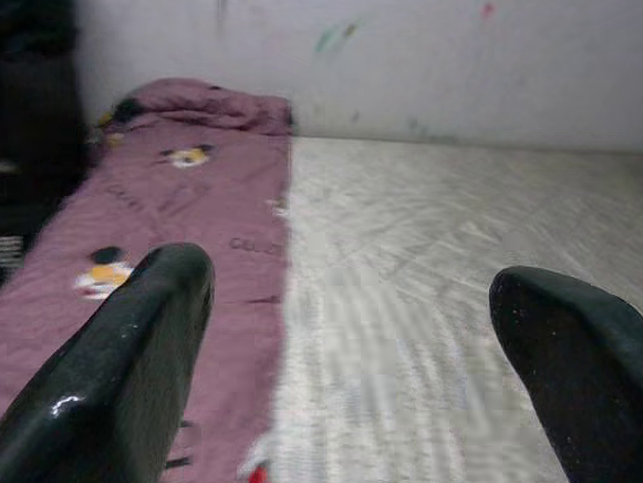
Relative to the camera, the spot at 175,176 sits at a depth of 0.990 m.
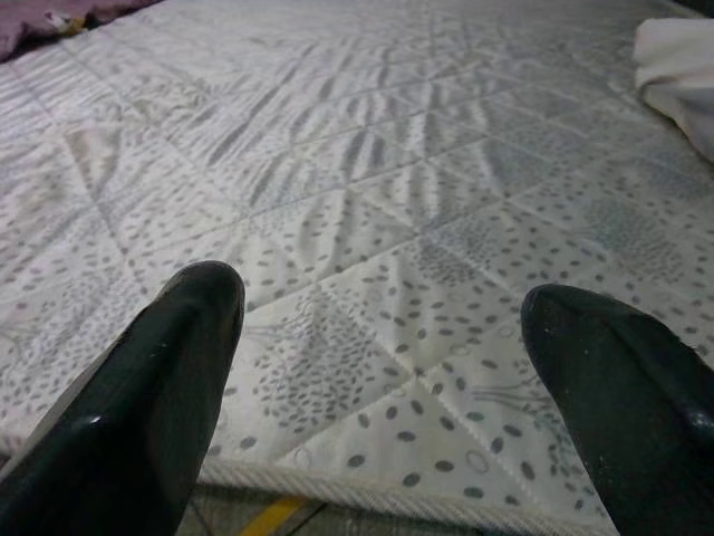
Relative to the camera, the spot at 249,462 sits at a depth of 0.221 m.
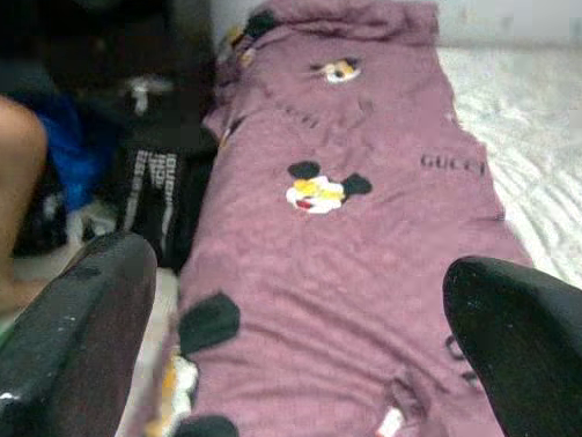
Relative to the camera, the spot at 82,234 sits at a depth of 1.224 m.
